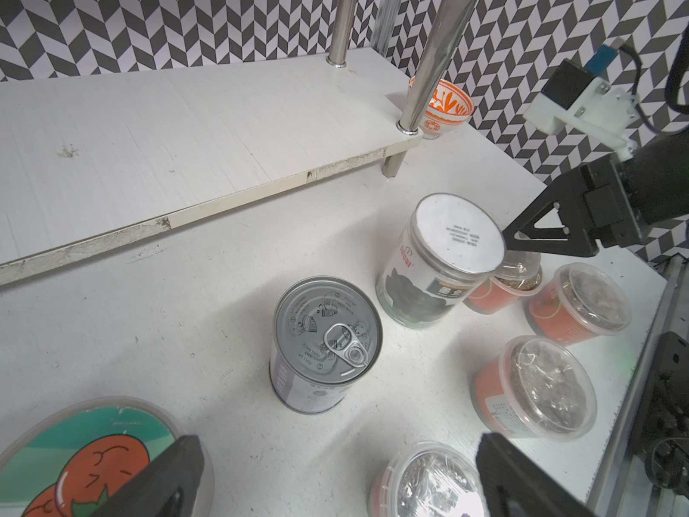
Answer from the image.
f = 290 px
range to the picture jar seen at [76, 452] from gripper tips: 12 centimeters
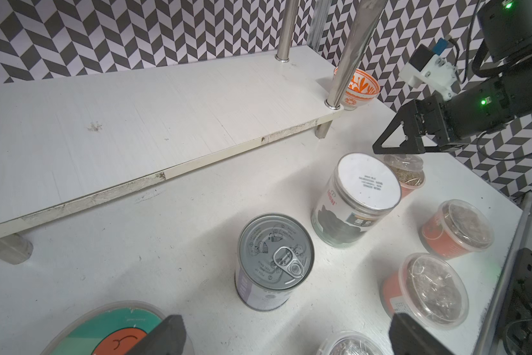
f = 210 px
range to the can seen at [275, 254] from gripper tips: 11 centimeters
